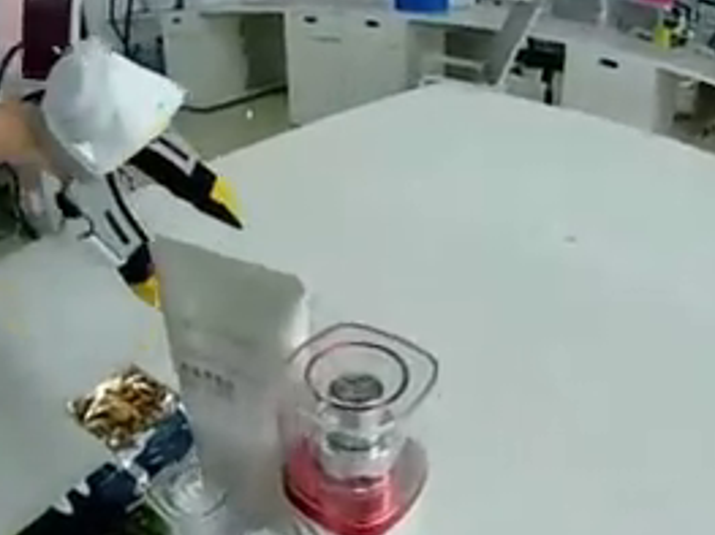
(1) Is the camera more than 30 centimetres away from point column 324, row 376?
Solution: Nope
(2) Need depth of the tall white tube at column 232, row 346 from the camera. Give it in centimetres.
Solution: 16.6 centimetres
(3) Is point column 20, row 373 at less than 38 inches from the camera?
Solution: Yep
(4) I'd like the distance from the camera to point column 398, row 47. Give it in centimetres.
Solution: 260.7 centimetres
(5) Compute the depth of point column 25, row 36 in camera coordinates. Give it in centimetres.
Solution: 62.1 centimetres
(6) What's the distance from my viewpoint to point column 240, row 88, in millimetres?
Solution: 3701 millimetres
